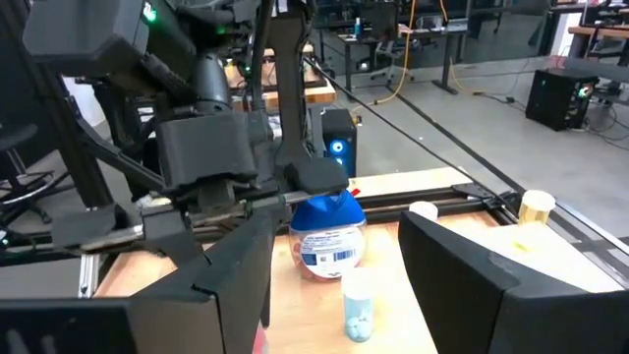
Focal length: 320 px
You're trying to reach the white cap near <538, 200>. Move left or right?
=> right
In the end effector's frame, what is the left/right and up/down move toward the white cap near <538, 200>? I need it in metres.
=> 0.215m right and 0.080m down
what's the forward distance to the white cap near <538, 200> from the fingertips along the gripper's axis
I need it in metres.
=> approx. 0.192m
